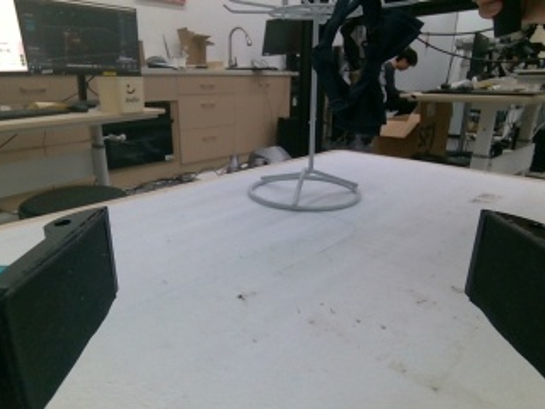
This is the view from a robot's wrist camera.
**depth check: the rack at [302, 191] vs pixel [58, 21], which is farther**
pixel [58, 21]

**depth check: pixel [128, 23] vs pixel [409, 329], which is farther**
pixel [128, 23]

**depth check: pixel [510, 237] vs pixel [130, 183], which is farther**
pixel [130, 183]

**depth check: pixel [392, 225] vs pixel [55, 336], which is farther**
pixel [392, 225]

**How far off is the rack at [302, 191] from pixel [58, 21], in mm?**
1689

